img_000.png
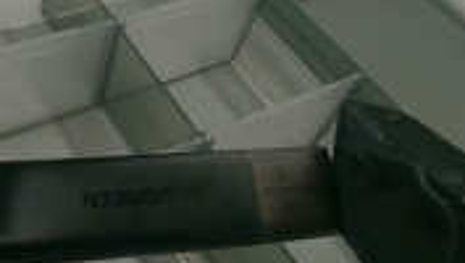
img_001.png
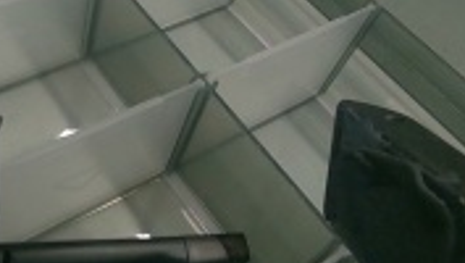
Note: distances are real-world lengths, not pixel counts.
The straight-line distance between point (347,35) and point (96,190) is 0.086 metres.
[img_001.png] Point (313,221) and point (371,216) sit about 0.040 metres from each other.
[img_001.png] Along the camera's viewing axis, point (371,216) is 0.088 metres out.
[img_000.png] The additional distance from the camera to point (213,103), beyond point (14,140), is 0.041 metres.
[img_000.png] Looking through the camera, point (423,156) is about 0.080 metres away.
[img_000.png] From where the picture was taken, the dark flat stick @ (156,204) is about 0.084 metres away.
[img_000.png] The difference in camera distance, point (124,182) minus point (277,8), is -0.125 metres.
